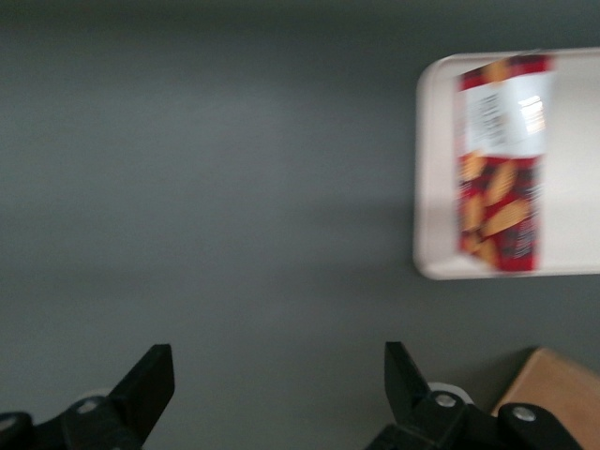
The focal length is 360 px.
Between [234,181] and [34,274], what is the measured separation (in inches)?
12.09

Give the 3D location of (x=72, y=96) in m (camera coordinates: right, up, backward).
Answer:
(-0.281, 0.164, -0.442)

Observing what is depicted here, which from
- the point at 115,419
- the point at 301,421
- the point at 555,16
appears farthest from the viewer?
the point at 301,421

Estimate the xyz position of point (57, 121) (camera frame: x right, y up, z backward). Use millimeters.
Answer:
(-304, 135, -448)

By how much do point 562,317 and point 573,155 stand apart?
21.5 centimetres

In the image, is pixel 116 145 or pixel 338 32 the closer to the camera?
pixel 338 32

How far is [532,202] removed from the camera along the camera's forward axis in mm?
454

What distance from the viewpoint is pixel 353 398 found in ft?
1.70

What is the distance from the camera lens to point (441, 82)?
42.8 centimetres

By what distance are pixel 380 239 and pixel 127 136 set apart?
343 millimetres

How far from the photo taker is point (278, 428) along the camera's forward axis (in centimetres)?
53.3

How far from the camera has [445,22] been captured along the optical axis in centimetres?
41.8

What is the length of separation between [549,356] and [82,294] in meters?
0.64

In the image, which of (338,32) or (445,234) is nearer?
(338,32)

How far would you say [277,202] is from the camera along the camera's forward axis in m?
0.46

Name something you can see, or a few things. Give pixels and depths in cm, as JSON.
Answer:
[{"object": "tray", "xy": [430, 170], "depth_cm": 44.8}, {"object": "red cookie box", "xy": [502, 163], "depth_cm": 44.4}]

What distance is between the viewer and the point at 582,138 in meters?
0.44

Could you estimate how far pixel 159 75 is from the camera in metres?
0.43
